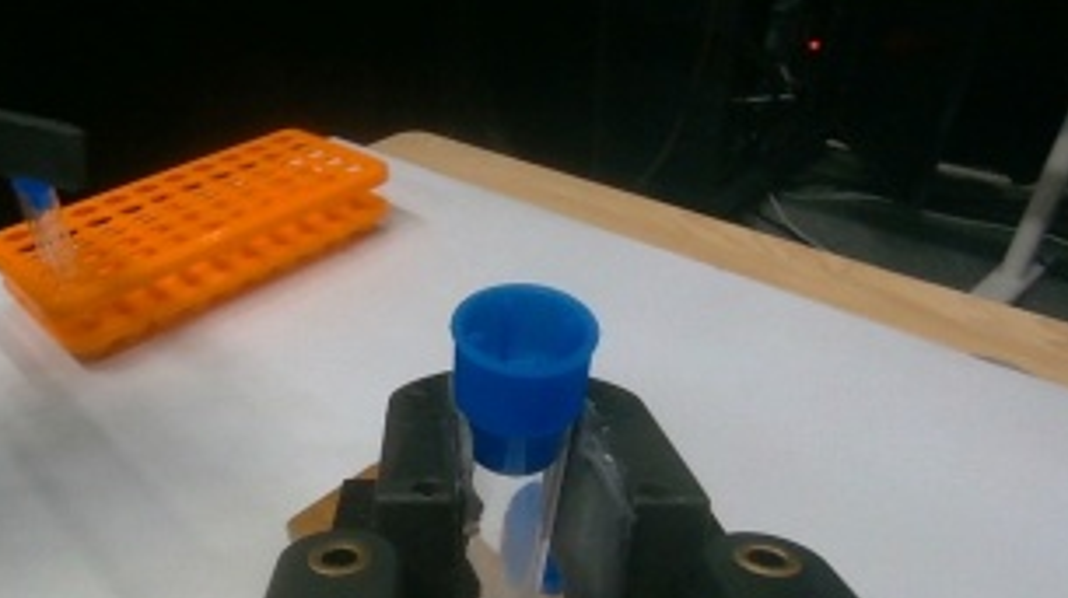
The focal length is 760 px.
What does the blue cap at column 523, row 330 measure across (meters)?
Best guess: 0.014 m.
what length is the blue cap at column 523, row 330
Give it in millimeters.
21 mm or so.
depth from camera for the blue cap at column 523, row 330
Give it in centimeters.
Maybe 8.3 cm.
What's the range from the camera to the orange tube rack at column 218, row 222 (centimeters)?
47.0 cm.
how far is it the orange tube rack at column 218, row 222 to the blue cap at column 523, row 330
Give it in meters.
Best guess: 0.425 m.
